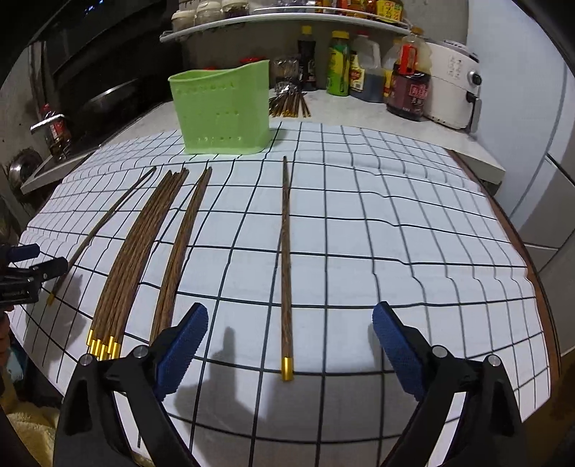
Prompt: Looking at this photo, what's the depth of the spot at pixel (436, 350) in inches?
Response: 2.5

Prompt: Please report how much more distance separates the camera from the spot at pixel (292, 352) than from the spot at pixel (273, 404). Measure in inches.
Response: 0.8

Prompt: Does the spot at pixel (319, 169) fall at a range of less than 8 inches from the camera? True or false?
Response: false

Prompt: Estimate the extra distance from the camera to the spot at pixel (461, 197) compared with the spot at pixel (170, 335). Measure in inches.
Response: 6.8

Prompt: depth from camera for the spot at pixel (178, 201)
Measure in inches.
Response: 9.1

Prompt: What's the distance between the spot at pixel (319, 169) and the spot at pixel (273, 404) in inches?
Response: 10.1

